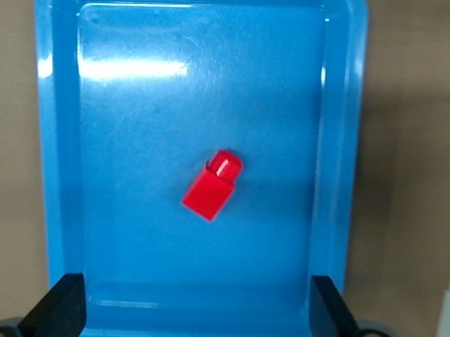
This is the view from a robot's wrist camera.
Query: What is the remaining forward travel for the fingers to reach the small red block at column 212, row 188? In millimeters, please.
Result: 161
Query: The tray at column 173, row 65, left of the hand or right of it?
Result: left
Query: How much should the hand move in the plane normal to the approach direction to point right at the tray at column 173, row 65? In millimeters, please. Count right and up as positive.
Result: (-32, 124)
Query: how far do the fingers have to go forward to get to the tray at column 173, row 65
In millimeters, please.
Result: 180
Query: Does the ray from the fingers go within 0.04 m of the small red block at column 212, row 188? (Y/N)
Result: Y
